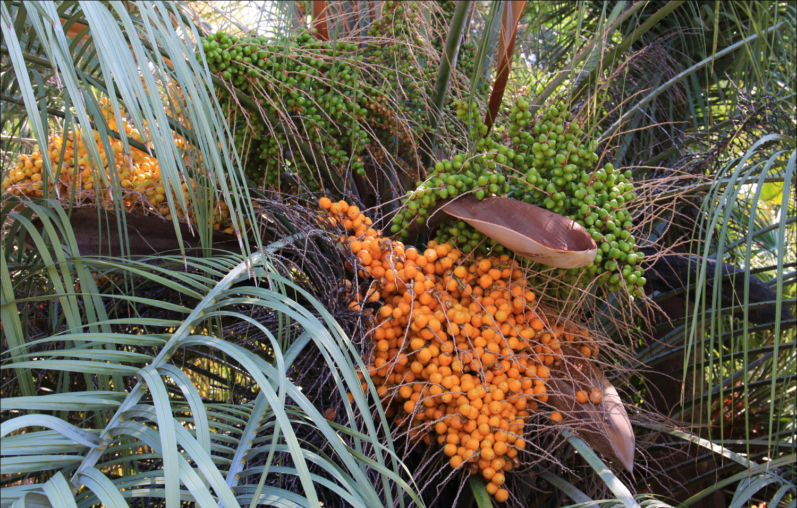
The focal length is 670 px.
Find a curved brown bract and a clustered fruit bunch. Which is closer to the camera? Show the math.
Curved brown bract: pixel (138, 235), depth ≈ 131.2 cm
Clustered fruit bunch: pixel (457, 346), depth ≈ 112.1 cm
Comparison: 112.1 < 131.2
Closer to the camera: clustered fruit bunch
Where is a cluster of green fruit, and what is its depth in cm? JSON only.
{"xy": [542, 183], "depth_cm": 111.5}
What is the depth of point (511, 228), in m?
1.04
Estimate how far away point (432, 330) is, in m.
1.10
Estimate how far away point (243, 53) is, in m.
1.22
